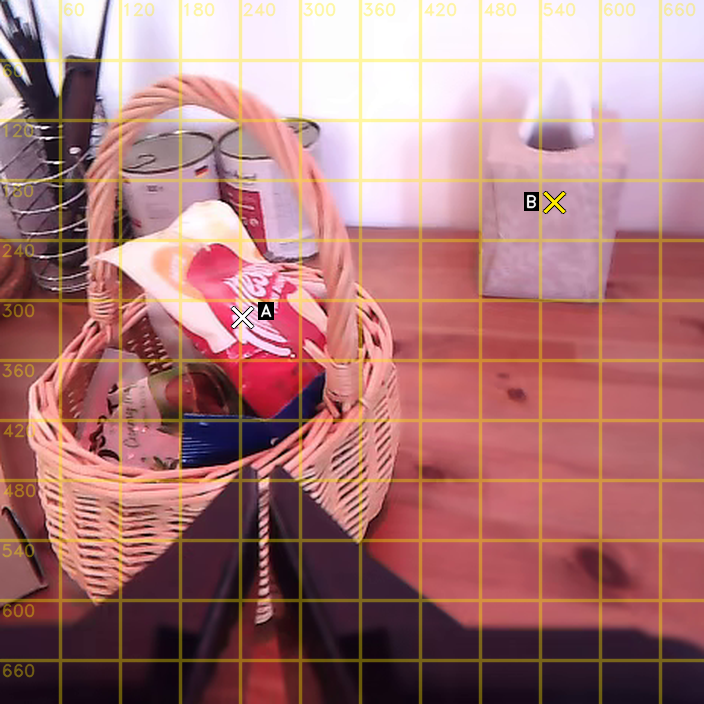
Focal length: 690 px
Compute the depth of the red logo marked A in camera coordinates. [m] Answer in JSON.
{"estimate_m": 0.352}
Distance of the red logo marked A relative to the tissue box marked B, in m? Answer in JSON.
{"estimate_m": 0.309}
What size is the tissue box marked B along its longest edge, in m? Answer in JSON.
{"estimate_m": 0.174}
